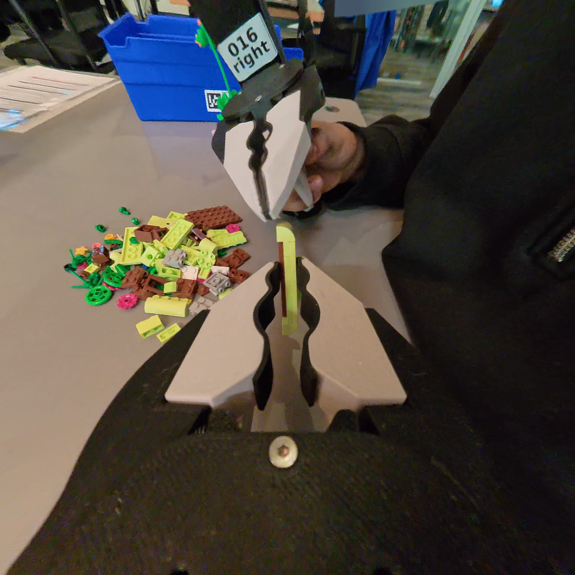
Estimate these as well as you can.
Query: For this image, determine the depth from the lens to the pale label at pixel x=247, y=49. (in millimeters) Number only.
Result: 187
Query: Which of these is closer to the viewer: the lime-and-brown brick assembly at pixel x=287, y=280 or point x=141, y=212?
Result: lime-and-brown brick assembly at pixel x=287, y=280
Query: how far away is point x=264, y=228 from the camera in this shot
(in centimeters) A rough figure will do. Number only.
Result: 27
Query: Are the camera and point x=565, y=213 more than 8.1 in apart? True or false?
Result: false
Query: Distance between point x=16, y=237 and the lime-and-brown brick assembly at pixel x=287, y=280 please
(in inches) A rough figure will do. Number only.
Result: 11
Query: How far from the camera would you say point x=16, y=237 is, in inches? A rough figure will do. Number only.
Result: 9
